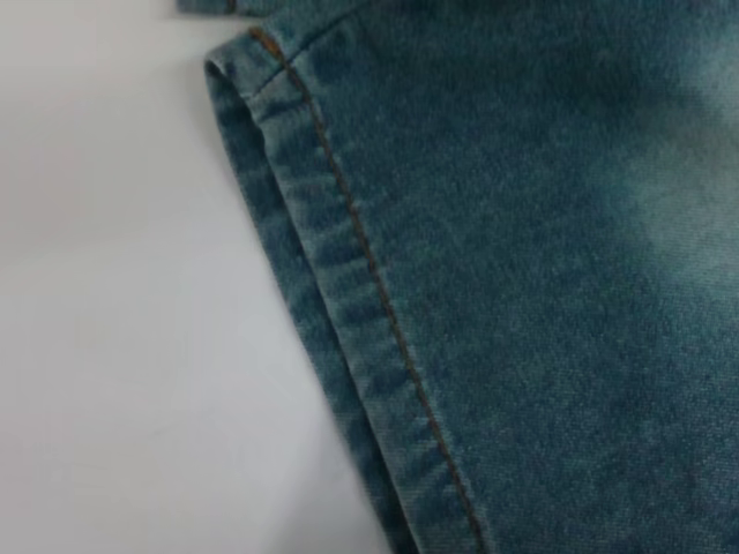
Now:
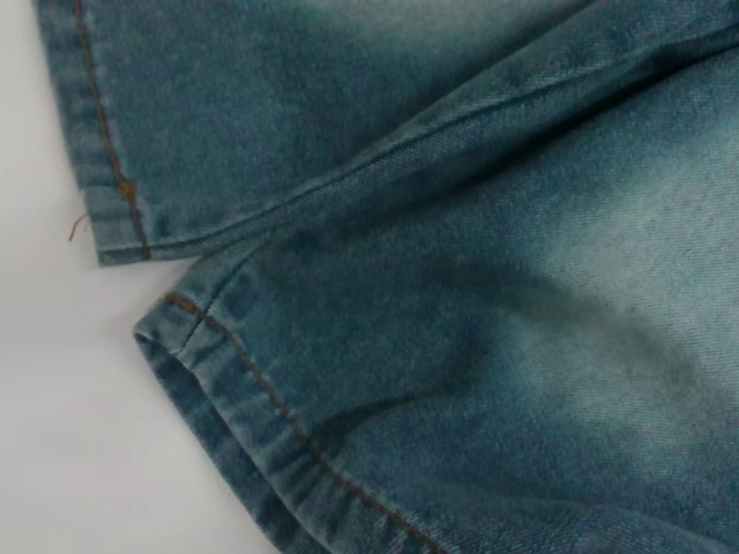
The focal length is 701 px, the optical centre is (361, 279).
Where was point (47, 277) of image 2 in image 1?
[114, 18]
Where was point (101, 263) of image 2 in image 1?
[180, 9]
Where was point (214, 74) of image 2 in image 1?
out of view
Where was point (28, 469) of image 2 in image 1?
[69, 230]
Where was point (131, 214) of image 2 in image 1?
out of view
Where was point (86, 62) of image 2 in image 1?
out of view
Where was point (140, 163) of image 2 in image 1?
out of view
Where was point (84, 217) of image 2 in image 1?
out of view
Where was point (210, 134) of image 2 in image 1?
out of view
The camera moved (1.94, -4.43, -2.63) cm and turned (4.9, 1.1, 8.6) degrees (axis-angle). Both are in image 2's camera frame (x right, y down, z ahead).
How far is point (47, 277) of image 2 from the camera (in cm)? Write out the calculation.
Match in image 1: (114, 18)
Lens distortion: small
Corrected for the turn = (114, 18) rotated by (-4.9, -1.1, -8.6) degrees = (74, 122)
Shift in y = 122 - 277 = -155 px
Pixels from centre = 122 - 279 = -157 px
Depth = (focal length * move down - pixels from centre * move ahead) / shift = (701 * (-4.43) - (-157) * (-2.63)) / (-155) = (-3105.43 - 412.91) / (-155) = -3518.34 / (-155) = 22.7 cm
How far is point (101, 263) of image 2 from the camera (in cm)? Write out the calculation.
Match in image 1: (180, 9)
Lens distortion: small
Corrected for the turn = (180, 9) rotated by (-4.9, -1.1, -8.6) degrees = (137, 104)
Shift in y = 104 - 263 = -159 px
Pixels from centre = 104 - 279 = -175 px
Depth = (focal length * move down - pixels from centre * move ahead) / shift = (701 * (-4.43) - (-175) * (-2.63)) / (-159) = (-3105.43 - 460.25) / (-159) = -3565.68 / (-159) = 22.4 cm
